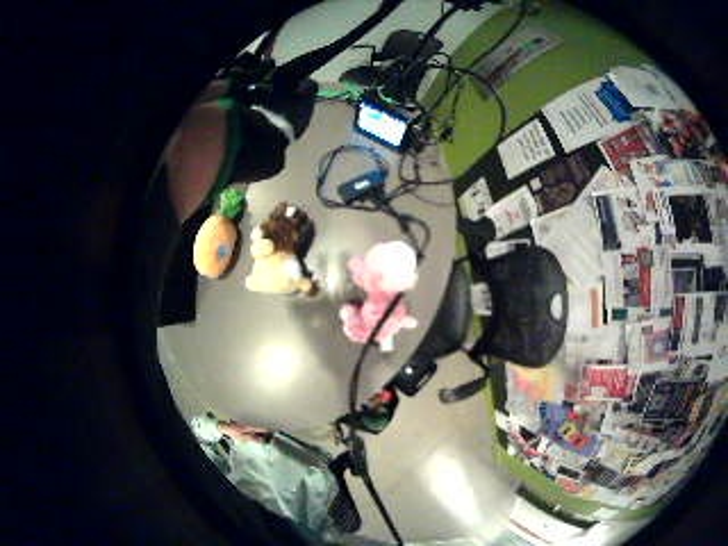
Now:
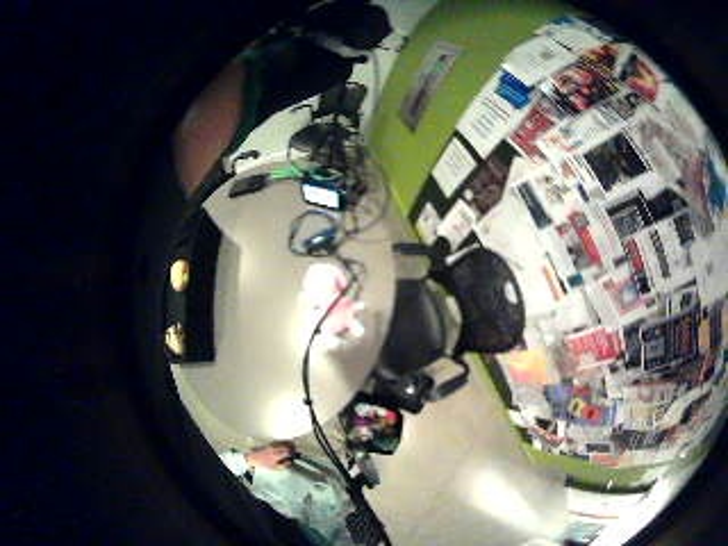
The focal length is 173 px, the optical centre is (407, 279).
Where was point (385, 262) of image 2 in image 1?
[446, 234]
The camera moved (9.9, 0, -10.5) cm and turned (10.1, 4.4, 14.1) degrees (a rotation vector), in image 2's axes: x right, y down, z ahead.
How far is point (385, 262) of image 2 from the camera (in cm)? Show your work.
Same point in image 1: (446, 234)
Lens distortion: small
Without the rotation = (446, 234) rotated by (-10.1, -4.4, -14.1) degrees = (423, 259)
Parallax in x = 423 − 385 = 38 px
Pixels from centre = 423 − 407 = 16 px
Depth = (focal length × move right − pixels from centre × move ahead) / parallax = (173 × 9.9 − 16 × (-10.5)) / 38 = (1712.7 − (-168)) / 38 = 1880.7 / 38 = 49.5 cm
